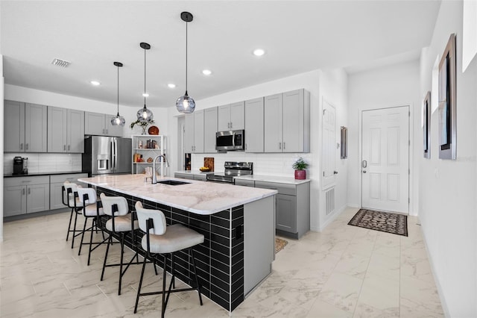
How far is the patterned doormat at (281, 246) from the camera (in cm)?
339.2
